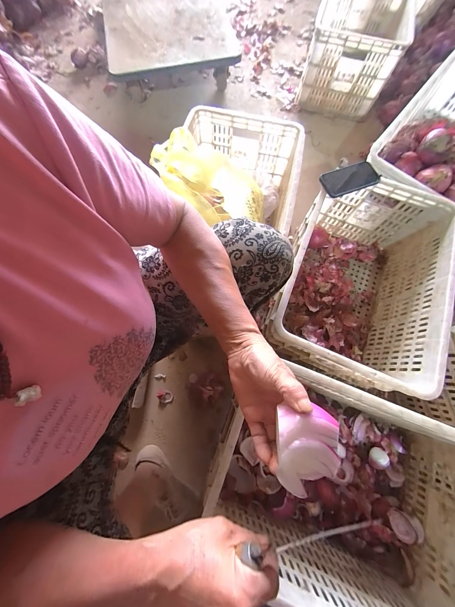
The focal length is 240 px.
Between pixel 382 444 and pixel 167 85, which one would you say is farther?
pixel 167 85

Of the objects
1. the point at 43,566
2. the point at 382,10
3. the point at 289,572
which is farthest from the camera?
the point at 382,10

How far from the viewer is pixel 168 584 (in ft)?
0.763

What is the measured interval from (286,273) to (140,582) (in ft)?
1.251

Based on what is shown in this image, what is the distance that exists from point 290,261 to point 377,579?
726 millimetres

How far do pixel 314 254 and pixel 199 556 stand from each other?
0.838m

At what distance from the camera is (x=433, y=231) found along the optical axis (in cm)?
68.4

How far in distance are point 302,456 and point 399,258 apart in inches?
31.91

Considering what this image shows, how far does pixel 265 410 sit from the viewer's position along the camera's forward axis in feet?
0.983

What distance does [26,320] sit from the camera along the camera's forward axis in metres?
0.166

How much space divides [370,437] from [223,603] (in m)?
0.657

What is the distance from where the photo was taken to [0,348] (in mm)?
158

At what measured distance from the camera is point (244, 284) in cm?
37.4

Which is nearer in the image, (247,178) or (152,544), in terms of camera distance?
(152,544)

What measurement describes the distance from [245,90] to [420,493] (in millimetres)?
1641

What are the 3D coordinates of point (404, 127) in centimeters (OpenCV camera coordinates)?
(56.5, -56.7, 73.3)

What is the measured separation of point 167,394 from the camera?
0.747 meters

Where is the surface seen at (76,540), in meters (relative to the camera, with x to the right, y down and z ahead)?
(-0.162, 0.250, 0.268)

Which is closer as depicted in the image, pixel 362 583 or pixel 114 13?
pixel 362 583

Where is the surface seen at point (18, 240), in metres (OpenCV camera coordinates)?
(-0.140, -0.043, 0.150)

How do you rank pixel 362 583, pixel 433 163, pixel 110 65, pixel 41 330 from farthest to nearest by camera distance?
1. pixel 110 65
2. pixel 433 163
3. pixel 362 583
4. pixel 41 330

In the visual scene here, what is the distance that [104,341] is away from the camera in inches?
9.41

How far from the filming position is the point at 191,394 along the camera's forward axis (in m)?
0.746
